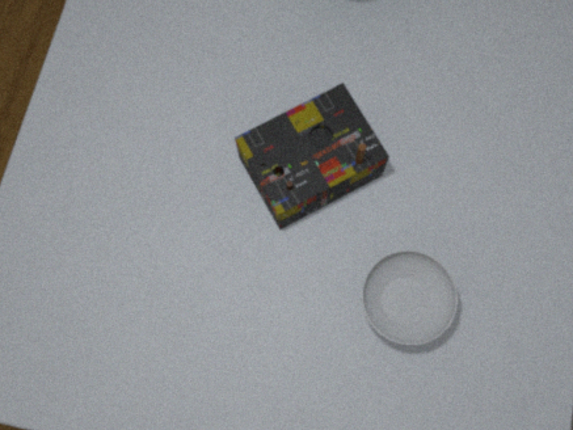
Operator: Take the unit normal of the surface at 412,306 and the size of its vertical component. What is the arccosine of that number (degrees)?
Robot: 0
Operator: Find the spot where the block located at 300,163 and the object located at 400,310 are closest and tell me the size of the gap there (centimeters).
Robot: 9
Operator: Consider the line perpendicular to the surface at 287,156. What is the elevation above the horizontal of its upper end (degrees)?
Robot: 90
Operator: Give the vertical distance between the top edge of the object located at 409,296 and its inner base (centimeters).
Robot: 3
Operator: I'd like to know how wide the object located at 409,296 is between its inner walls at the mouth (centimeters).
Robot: 10
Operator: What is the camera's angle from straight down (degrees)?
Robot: 17
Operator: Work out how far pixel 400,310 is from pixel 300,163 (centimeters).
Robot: 20
